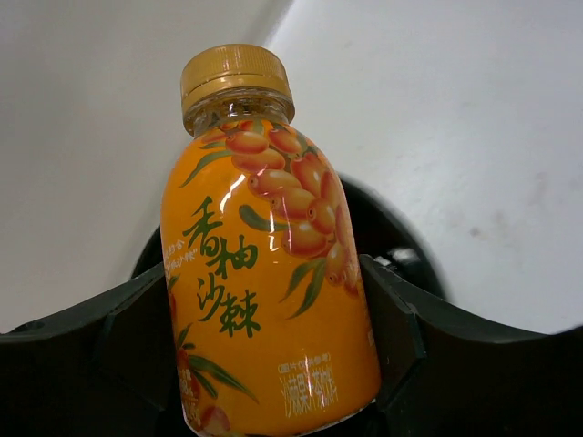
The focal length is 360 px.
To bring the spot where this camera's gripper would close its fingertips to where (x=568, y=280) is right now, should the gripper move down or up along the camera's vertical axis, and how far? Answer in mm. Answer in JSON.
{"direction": "down", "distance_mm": 47}

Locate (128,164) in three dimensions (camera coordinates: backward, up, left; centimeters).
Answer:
(-53.5, 8.9, 24.9)

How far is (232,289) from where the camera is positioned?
0.306 ft

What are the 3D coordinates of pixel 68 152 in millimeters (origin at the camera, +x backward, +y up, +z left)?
(-456, 92, 291)

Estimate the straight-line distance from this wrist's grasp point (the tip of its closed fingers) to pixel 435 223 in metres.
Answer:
0.355

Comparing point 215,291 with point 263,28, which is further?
point 263,28

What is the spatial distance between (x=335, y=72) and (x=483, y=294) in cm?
38.1

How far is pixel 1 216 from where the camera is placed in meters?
0.427

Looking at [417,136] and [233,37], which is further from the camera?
[233,37]

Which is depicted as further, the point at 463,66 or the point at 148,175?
the point at 148,175

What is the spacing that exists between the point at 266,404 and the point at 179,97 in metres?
0.551

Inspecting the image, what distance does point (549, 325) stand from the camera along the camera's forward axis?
0.385 metres

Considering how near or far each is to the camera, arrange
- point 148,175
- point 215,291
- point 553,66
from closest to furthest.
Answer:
point 215,291
point 553,66
point 148,175

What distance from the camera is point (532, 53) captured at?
1.462 ft

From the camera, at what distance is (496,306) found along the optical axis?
40.9cm

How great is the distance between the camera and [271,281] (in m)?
0.093

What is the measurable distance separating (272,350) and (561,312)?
424 mm

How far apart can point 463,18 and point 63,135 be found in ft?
1.816

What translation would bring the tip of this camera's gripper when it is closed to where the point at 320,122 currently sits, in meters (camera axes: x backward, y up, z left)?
(-0.396, 0.171, -0.046)

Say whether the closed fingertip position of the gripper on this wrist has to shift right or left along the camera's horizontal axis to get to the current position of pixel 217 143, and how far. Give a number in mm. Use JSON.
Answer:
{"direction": "left", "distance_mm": 19}

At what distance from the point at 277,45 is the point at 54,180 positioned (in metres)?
0.407

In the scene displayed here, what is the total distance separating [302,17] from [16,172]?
0.483 meters

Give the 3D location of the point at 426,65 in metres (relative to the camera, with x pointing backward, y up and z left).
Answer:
(-0.496, 0.223, -0.187)

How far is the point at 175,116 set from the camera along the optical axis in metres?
0.561

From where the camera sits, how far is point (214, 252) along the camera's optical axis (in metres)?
0.097

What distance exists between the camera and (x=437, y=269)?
0.441 metres

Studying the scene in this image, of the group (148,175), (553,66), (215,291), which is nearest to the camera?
(215,291)
